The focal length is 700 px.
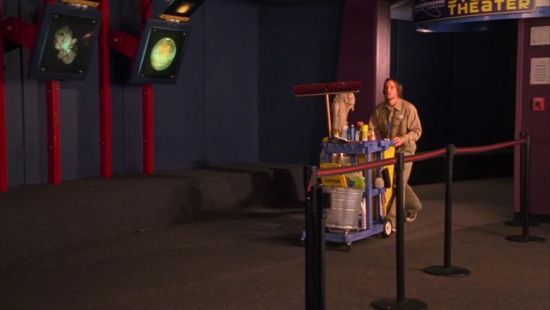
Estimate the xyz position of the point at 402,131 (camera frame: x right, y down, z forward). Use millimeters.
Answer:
(1188, -218, 6570)

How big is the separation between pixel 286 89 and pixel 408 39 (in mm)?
2199

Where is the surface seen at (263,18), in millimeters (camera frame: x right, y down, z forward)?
(-151, -1806, 9328)

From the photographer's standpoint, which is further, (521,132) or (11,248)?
(521,132)

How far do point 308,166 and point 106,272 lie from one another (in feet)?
7.30

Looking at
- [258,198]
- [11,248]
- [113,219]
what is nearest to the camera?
[11,248]

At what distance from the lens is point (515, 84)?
1169cm

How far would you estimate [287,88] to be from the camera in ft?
30.3

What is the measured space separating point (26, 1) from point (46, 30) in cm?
76

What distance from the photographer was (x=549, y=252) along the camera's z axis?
585 cm

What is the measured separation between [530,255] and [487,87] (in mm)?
6379

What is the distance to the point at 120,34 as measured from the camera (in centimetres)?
710

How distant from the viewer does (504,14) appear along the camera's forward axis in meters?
6.80

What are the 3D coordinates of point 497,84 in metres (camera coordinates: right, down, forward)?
(3.70, -1.17, 11.72)

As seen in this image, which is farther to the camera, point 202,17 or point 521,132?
point 202,17

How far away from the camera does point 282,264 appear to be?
212 inches

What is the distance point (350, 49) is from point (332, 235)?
3.37 metres

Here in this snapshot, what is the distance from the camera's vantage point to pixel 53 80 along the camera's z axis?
642cm

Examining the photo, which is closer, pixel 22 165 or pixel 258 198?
pixel 22 165

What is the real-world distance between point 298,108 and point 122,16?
8.78ft

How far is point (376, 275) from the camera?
507cm

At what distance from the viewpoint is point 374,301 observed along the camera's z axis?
14.5ft

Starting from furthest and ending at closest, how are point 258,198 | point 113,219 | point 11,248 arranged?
point 258,198, point 113,219, point 11,248
